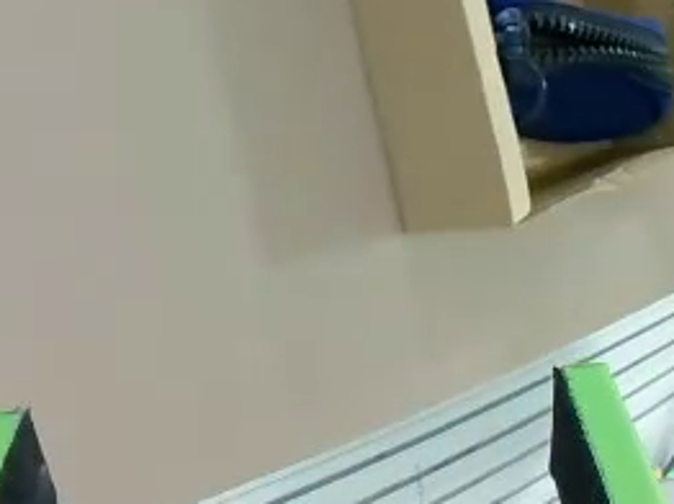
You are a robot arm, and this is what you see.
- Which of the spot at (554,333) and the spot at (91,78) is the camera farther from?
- the spot at (554,333)
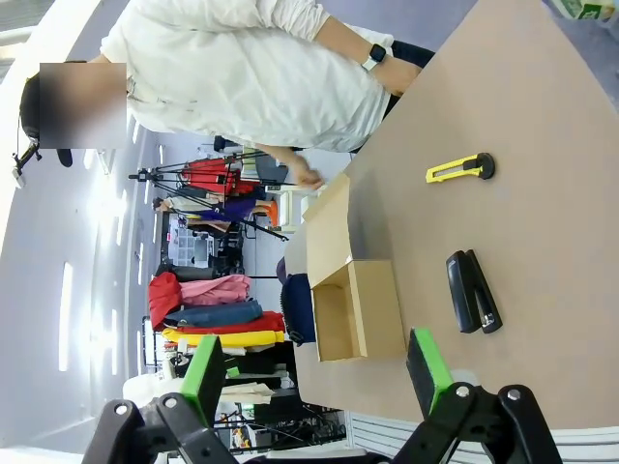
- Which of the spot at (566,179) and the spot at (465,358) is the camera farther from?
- the spot at (465,358)
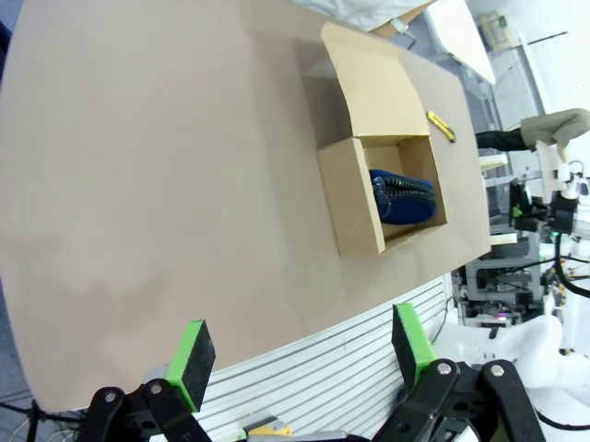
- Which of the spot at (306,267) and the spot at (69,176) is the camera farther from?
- the spot at (306,267)
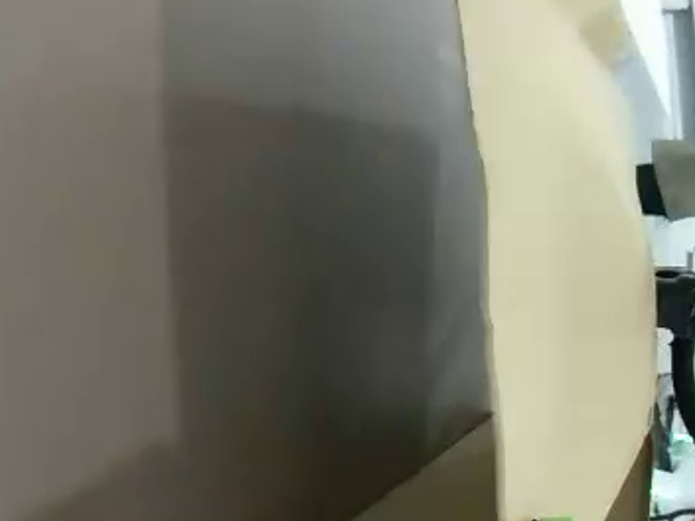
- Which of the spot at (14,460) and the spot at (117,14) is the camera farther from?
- the spot at (117,14)
